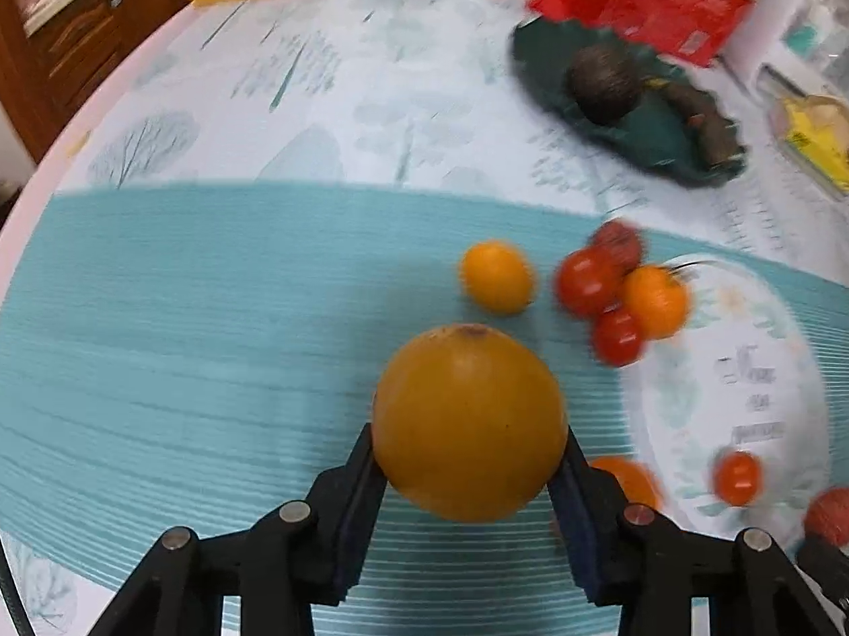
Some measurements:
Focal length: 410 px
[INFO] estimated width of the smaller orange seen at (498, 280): 36 millimetres
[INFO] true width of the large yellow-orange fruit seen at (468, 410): 46 millimetres
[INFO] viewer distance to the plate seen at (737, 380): 209 millimetres
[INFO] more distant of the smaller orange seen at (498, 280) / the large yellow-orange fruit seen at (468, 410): the smaller orange
